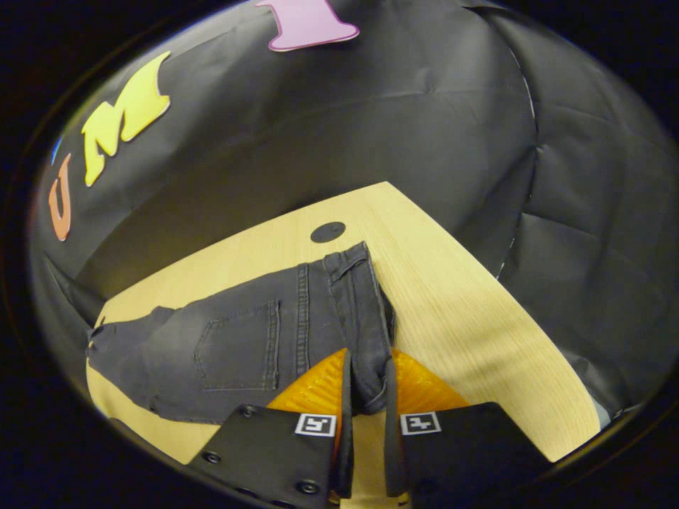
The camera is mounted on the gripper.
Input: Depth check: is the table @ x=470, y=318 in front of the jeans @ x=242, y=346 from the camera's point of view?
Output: yes
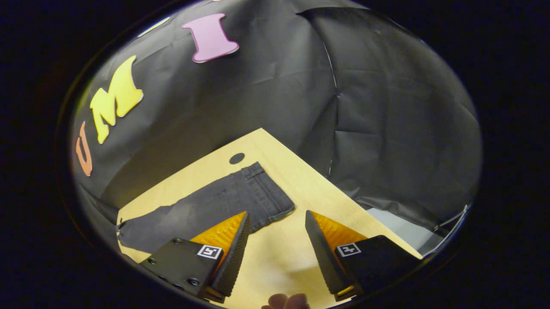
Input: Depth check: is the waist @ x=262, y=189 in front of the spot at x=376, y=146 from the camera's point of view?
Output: yes
